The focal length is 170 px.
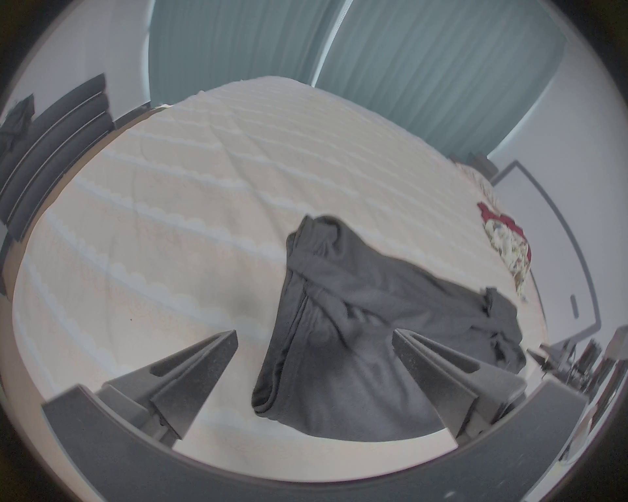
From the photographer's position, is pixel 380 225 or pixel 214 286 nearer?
pixel 214 286

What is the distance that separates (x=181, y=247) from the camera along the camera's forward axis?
0.14 m

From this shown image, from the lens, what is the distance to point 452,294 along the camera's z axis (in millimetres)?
209

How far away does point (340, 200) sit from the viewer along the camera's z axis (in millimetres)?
251

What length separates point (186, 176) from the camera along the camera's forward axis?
0.19 m

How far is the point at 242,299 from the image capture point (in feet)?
0.46

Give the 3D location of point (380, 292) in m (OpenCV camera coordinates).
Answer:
(0.067, 0.041, 0.160)

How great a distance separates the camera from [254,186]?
212 mm

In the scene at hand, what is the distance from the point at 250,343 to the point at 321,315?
6.4cm

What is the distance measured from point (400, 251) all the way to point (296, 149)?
25.8cm

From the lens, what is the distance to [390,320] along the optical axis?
0.510 ft

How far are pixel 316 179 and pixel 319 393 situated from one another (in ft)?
0.89

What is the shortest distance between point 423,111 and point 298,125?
4.602 ft

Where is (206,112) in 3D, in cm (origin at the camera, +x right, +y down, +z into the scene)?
(-25.2, -32.5, 28.8)

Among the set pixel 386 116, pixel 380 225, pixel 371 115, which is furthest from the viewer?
pixel 386 116

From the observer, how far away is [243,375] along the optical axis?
109 mm

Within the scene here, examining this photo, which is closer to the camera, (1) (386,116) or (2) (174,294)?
(2) (174,294)

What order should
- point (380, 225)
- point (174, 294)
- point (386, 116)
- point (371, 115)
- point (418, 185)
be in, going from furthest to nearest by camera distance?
point (386, 116) → point (371, 115) → point (418, 185) → point (380, 225) → point (174, 294)

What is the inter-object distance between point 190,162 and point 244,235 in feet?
0.53

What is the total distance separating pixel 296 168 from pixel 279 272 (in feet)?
0.60

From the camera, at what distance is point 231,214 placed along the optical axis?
0.587 ft

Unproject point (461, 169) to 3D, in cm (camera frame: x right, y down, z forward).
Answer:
(122.2, -67.5, 103.8)

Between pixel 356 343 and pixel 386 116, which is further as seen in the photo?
pixel 386 116
